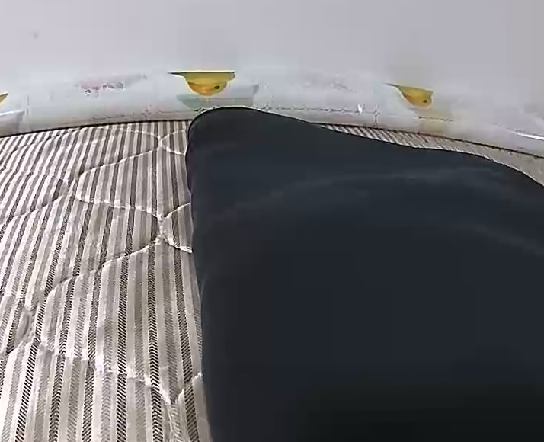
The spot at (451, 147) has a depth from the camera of 0.54 m.
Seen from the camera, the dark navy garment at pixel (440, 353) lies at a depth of 0.18 m.
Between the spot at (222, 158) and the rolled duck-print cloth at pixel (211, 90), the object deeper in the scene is the rolled duck-print cloth at pixel (211, 90).
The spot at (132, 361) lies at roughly 0.21 m from the camera.
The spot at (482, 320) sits 0.20 m from the camera.
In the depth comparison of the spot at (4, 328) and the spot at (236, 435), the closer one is the spot at (236, 435).
